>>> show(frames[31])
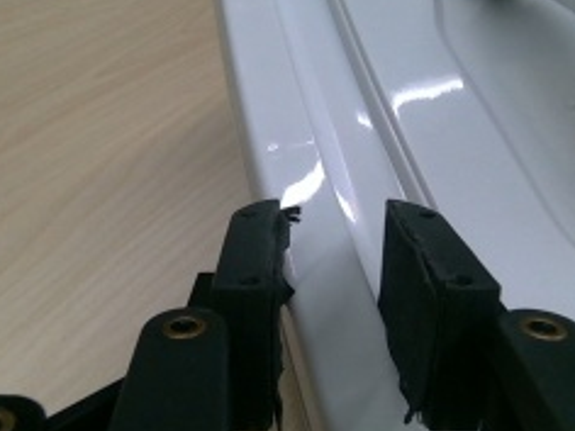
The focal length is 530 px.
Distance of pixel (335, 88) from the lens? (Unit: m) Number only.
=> 0.183
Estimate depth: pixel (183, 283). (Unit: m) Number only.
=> 0.249
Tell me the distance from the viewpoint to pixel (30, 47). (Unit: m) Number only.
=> 0.337
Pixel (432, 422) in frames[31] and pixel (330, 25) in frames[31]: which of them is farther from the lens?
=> pixel (330, 25) in frames[31]
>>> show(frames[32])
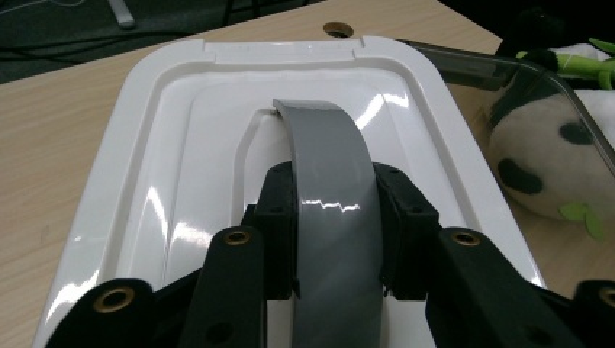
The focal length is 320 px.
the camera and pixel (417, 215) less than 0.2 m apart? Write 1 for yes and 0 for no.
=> 1
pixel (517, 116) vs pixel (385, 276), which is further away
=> pixel (517, 116)
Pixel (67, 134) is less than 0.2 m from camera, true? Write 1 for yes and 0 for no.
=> 0
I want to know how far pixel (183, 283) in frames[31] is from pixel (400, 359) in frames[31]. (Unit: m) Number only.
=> 0.171
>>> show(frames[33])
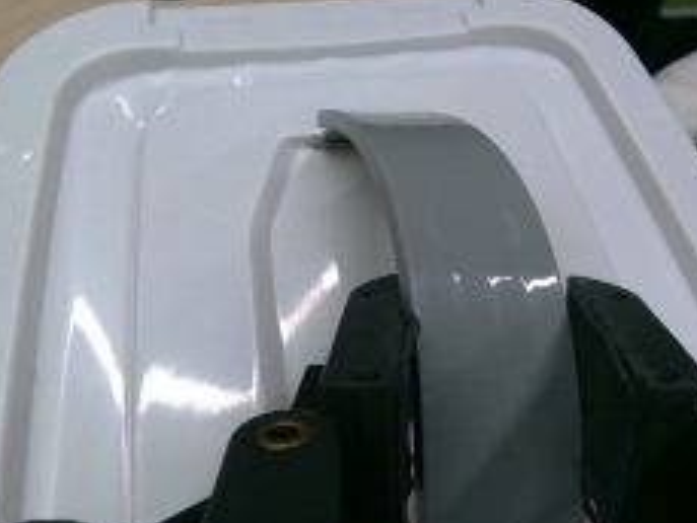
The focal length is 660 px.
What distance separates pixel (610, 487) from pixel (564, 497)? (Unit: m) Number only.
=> 0.008
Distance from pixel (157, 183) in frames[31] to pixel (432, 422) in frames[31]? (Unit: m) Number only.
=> 0.227
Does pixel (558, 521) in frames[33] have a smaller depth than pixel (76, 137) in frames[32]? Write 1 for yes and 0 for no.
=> 1
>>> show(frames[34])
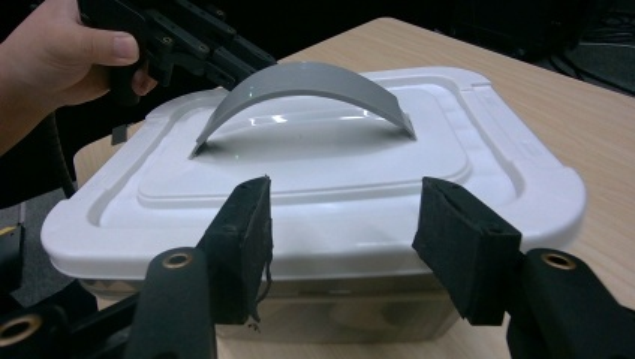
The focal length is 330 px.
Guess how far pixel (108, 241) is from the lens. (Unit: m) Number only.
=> 0.141
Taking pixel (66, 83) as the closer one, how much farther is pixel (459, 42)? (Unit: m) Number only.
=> 0.296
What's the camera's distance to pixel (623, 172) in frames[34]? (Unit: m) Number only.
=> 0.312
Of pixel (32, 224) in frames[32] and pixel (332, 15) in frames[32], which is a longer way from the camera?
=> pixel (332, 15) in frames[32]
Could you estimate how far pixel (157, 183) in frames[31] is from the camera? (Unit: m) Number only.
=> 0.282
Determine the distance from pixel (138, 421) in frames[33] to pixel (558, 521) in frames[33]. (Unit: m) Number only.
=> 0.092
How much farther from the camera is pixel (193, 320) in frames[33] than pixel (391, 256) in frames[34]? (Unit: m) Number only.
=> 0.044
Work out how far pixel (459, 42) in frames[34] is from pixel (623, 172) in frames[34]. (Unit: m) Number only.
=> 0.315
